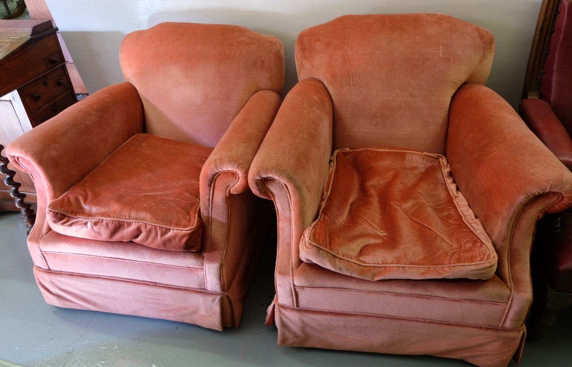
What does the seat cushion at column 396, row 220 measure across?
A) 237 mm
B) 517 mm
B
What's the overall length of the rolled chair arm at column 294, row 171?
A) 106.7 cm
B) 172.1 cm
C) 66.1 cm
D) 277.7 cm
C
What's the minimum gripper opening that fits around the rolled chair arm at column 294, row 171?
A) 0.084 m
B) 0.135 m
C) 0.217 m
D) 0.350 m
C
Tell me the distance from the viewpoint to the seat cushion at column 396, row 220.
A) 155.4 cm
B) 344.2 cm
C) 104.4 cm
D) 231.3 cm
A
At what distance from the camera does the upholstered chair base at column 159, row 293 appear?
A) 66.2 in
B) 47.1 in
A
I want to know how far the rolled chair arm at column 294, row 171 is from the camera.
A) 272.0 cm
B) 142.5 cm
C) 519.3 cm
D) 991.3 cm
B
